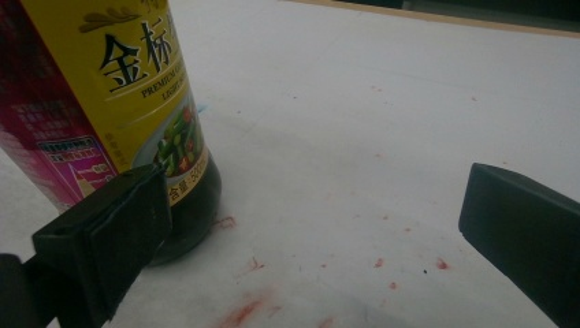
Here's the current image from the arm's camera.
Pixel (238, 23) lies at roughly 35 centimetres from the camera.
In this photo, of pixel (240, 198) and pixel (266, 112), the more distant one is pixel (266, 112).
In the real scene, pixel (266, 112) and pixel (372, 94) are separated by 9 centimetres, point to point.
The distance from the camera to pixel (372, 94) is 24 centimetres.
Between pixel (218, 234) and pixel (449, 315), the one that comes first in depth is pixel (449, 315).
